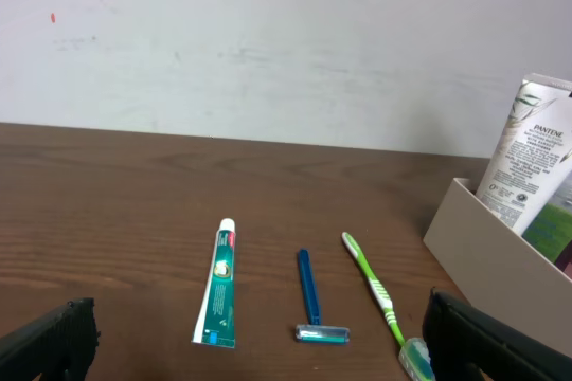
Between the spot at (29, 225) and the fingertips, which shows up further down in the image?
the fingertips
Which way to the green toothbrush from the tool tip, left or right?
right
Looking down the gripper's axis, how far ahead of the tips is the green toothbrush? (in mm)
109
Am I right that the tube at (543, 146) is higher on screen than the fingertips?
yes
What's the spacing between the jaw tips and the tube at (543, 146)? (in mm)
334
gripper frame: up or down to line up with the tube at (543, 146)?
down
